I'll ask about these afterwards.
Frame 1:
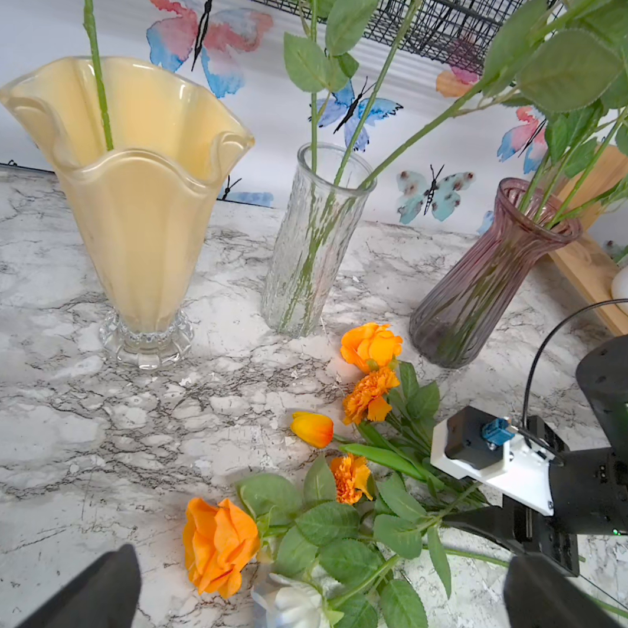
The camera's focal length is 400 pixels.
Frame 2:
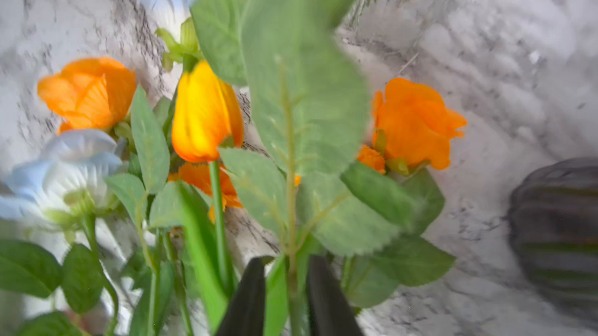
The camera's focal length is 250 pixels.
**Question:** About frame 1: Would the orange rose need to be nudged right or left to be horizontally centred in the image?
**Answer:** Right

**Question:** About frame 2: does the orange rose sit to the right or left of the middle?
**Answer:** Right

